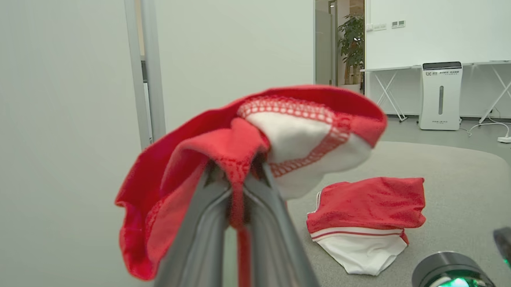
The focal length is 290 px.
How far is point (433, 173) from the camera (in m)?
0.771
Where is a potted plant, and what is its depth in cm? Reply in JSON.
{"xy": [355, 35], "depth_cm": 384.1}
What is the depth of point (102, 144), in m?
0.670
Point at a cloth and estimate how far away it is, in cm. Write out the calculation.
Pixel: (363, 216)
Opposite edges: (365, 179), (365, 273)
Apparent size = 273 - 179 = 94 px
Real size ≈ 15.1 cm
Depth = focal length · real size / apparent size = 290 · 15.1 / 94 = 46.6 cm
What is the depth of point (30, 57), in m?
0.545
